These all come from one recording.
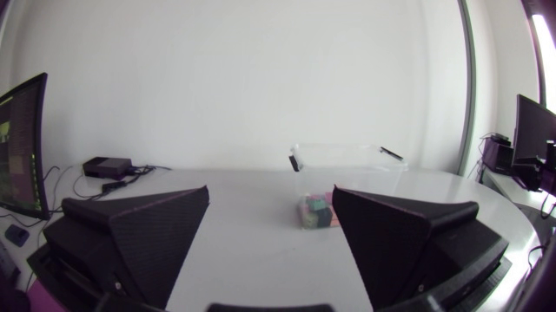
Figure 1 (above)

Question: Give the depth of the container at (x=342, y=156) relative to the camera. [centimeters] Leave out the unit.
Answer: 56.1

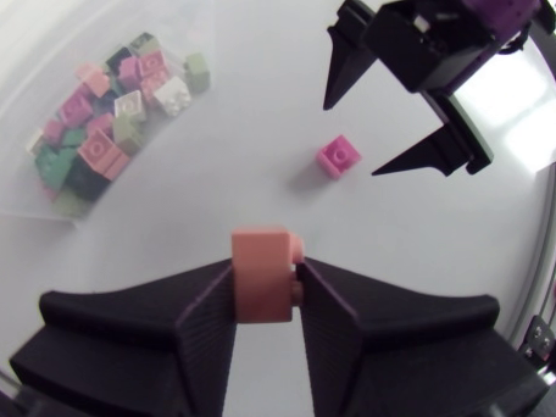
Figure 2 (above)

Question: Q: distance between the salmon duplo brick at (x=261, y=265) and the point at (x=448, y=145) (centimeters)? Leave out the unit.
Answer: 16.1

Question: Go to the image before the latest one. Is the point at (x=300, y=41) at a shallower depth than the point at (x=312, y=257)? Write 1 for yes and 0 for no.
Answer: 0

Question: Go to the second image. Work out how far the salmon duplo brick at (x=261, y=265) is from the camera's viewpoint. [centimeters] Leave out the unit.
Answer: 8.5

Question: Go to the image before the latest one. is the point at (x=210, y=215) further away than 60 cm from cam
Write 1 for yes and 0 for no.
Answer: 0

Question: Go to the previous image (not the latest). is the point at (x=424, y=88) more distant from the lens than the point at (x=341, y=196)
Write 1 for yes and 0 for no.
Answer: 1

